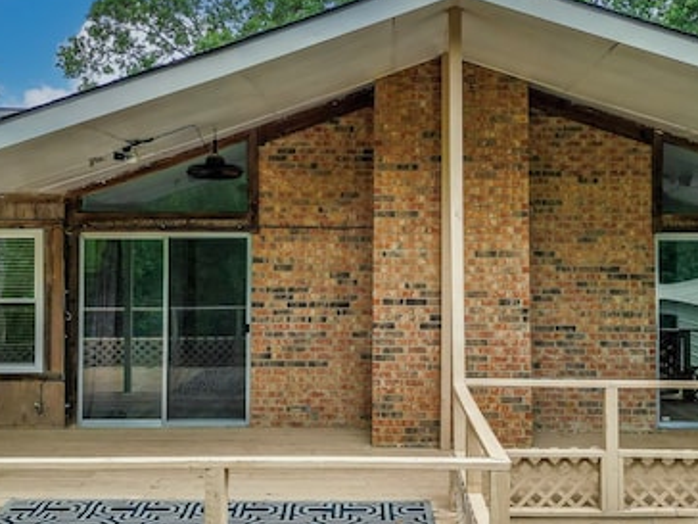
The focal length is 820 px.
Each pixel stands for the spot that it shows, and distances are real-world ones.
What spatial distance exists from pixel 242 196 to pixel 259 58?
2734 mm

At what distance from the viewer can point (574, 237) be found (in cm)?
781

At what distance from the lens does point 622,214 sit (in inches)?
306

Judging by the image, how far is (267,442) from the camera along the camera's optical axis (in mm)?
7374

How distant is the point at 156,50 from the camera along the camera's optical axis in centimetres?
2675

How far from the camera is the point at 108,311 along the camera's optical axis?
8058mm

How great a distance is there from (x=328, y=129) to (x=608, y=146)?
2.71m

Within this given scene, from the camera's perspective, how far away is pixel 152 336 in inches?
316

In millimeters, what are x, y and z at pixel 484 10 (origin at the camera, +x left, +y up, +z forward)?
(-955, 1776, 5646)

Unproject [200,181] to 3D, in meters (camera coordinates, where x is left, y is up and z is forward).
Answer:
(1.43, 0.78, 7.88)

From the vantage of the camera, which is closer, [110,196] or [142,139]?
[142,139]

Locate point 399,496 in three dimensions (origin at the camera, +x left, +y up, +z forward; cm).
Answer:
(-38, -171, 607)

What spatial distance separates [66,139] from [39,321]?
10.0ft

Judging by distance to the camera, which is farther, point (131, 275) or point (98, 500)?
point (131, 275)

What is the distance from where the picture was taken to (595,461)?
19.4ft

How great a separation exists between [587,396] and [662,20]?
19149 millimetres

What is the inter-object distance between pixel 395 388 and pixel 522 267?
153 centimetres

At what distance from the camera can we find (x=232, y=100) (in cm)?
618

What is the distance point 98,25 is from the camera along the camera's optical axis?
89.2ft

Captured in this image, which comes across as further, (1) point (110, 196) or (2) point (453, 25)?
(1) point (110, 196)

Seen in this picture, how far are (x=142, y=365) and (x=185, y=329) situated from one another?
0.54 m
